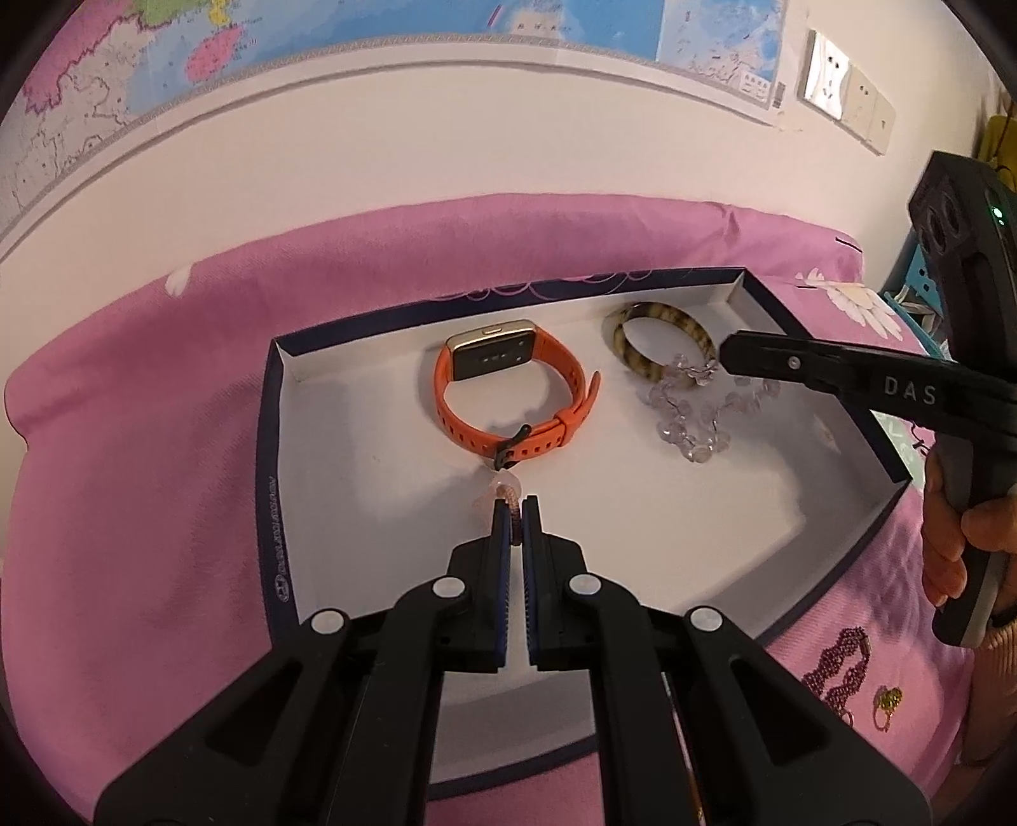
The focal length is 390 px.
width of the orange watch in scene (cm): 7
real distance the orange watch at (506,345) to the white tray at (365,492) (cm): 9
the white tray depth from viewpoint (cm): 15
